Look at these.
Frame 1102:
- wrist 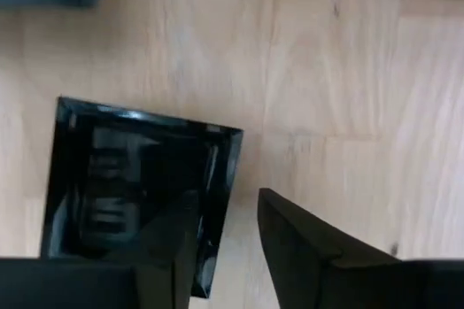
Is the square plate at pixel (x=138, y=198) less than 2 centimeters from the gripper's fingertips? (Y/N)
N
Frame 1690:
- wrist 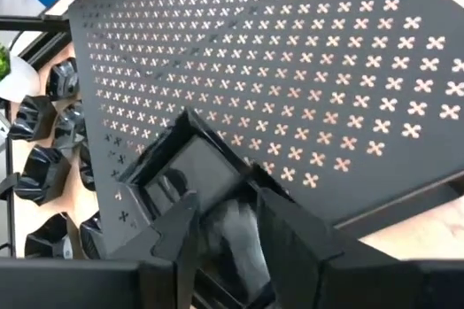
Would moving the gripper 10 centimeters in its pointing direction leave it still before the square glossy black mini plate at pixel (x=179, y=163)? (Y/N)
N
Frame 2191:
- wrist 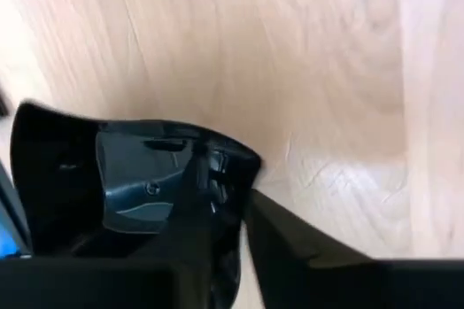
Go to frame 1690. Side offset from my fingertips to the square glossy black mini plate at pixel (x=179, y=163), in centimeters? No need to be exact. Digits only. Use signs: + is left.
+2
